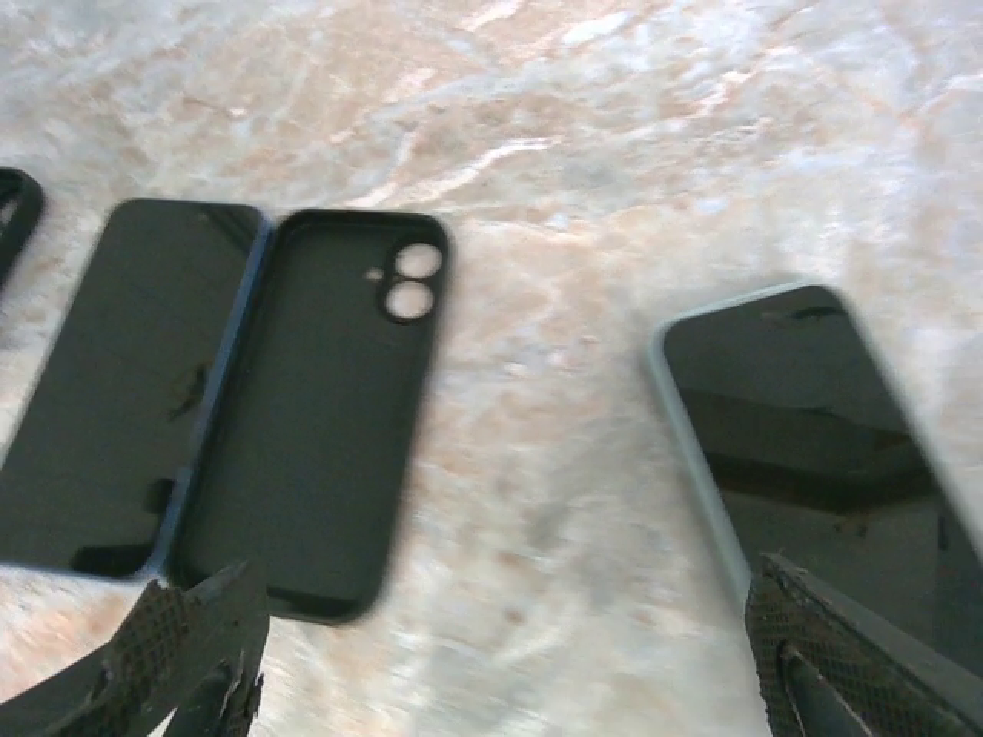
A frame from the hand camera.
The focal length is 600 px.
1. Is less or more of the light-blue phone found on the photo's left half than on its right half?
less
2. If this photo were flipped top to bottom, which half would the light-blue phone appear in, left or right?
right
